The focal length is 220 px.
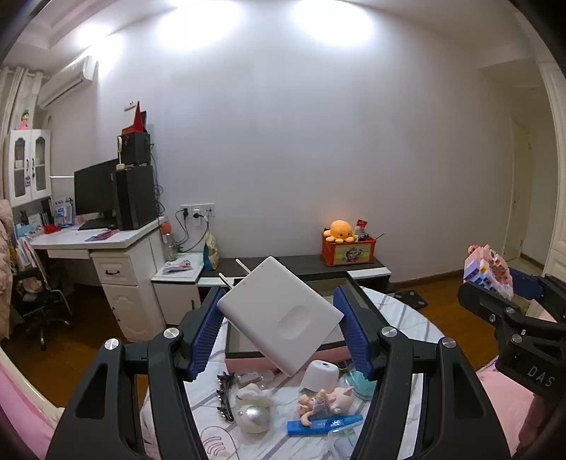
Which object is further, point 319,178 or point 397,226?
point 397,226

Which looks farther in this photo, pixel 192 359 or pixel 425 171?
pixel 425 171

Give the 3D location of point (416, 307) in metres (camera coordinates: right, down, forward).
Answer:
(1.096, 0.588, 1.392)

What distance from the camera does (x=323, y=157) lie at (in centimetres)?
137.1

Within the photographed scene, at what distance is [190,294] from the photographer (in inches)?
45.87

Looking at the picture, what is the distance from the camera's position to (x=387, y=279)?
1.242 meters

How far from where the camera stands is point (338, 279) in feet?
1.733

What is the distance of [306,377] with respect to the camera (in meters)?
0.267

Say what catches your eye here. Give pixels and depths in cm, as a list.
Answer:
- flat white plastic router (279,314): 9.2 cm

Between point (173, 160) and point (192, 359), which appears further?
point (173, 160)

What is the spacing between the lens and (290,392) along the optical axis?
10.40 inches

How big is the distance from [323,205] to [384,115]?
2.754 feet

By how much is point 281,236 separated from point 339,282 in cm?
99.3

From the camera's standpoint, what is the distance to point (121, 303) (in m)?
0.997

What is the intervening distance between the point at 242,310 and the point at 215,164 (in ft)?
4.569

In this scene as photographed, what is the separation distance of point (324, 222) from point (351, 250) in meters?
0.285

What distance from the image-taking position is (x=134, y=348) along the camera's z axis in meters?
0.064

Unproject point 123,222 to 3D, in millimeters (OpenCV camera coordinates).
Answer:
(-917, -61, 1063)
